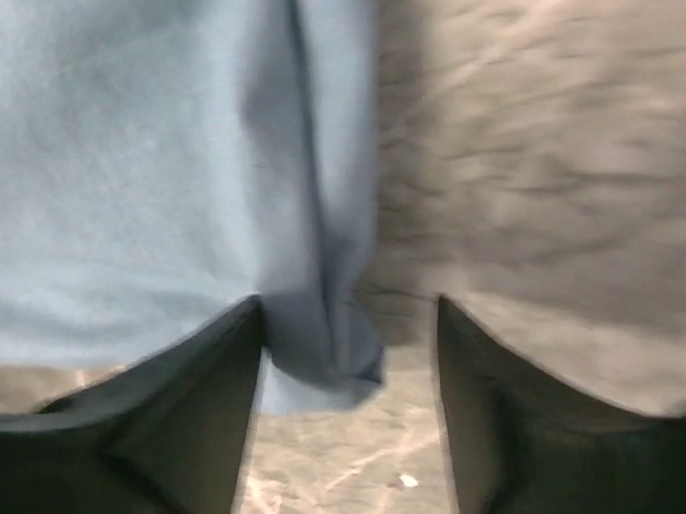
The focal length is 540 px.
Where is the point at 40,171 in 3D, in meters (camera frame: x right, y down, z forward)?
(-0.100, -0.028, 0.181)

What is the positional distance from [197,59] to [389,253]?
77 millimetres

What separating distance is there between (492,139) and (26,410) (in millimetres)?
310

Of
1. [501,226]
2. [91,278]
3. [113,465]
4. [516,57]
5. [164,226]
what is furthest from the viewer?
[91,278]

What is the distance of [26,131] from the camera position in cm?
17.5

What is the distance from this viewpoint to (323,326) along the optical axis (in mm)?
156

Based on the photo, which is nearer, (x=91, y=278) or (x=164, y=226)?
(x=164, y=226)

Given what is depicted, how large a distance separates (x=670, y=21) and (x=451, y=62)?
0.047 meters

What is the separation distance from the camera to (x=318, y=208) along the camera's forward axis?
0.148m

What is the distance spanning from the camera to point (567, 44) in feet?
0.382

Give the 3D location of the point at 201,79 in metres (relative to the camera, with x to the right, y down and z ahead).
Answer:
(-0.039, -0.049, 0.148)

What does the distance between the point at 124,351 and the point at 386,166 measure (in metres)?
0.124

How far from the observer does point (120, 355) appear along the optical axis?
0.680 ft

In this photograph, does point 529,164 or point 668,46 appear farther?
point 529,164

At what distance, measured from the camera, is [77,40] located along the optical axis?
154 mm

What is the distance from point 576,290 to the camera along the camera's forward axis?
0.479ft

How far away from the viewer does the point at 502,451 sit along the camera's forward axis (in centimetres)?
7.6

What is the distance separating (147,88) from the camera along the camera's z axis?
0.157 m

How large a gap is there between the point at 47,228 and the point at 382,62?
0.133m

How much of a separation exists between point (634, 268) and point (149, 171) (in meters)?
0.142

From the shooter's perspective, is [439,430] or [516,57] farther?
[439,430]

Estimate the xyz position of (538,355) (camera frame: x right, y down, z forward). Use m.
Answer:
(0.059, 0.030, 0.161)

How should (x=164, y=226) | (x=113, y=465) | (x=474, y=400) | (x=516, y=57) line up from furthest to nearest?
(x=164, y=226) → (x=516, y=57) → (x=474, y=400) → (x=113, y=465)
